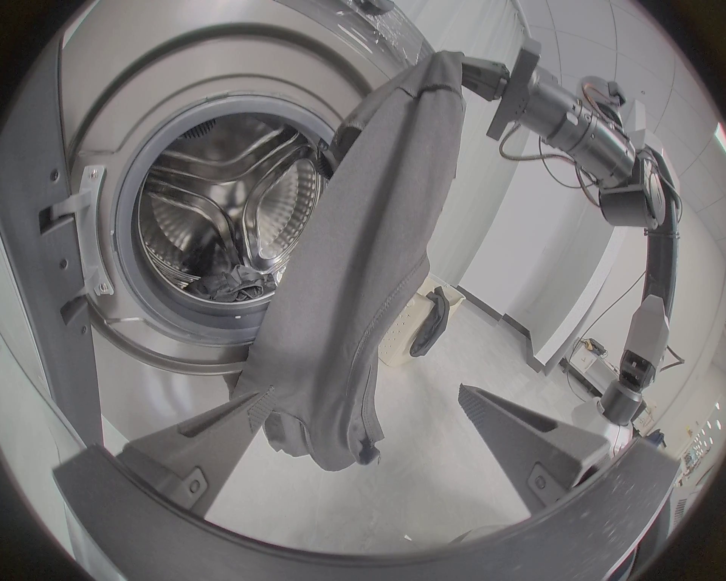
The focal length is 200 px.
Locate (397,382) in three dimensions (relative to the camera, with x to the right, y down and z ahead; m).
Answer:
(0.138, 0.371, 0.722)

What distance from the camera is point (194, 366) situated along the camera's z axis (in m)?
0.230

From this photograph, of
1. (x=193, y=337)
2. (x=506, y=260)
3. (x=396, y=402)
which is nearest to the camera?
(x=193, y=337)

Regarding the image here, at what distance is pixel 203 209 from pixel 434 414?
3.128 ft

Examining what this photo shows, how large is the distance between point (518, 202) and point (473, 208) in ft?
3.011

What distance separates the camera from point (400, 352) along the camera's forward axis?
744 mm

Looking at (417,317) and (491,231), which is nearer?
(417,317)

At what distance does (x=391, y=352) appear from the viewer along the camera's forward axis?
766 millimetres

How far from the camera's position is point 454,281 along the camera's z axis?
226.8 cm

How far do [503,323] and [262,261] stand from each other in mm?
2602

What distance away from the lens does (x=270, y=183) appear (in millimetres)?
423

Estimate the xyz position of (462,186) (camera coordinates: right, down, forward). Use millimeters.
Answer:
(693, -715, 1182)

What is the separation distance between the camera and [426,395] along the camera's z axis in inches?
27.91

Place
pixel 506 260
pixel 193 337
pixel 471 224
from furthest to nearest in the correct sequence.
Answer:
pixel 506 260 → pixel 471 224 → pixel 193 337

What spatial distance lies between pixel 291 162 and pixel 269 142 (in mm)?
78

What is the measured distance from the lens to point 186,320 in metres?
0.200

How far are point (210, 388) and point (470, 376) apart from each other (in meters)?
1.116

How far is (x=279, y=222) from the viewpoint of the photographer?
0.508 metres

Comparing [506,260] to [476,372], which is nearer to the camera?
[476,372]

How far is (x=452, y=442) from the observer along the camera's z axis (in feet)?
1.781

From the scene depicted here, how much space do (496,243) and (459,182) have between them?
1.268 meters

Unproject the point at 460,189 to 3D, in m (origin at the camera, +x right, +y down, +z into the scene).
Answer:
(0.685, -0.697, 1.195)

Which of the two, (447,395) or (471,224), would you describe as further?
(471,224)
